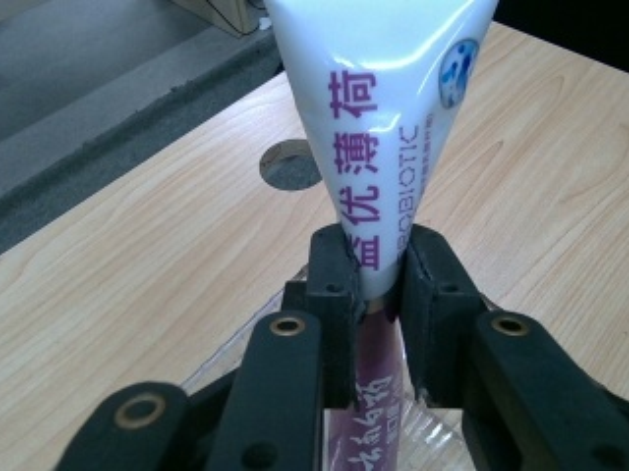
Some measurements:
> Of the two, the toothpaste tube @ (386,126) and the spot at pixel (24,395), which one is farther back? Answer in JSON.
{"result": "spot at pixel (24,395)"}
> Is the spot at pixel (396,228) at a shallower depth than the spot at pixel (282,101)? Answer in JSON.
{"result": true}
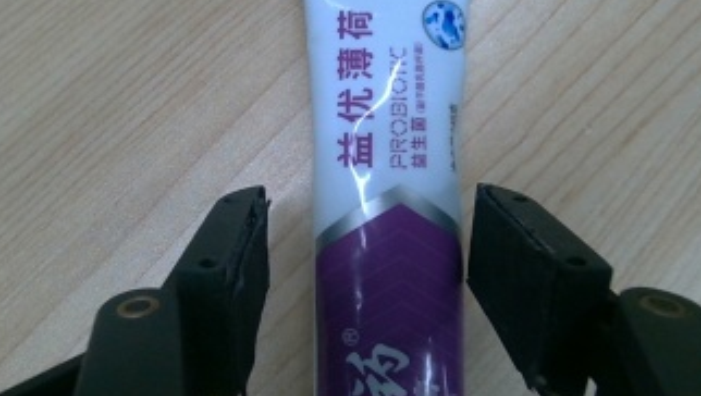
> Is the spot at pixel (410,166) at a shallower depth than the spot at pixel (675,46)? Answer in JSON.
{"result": true}
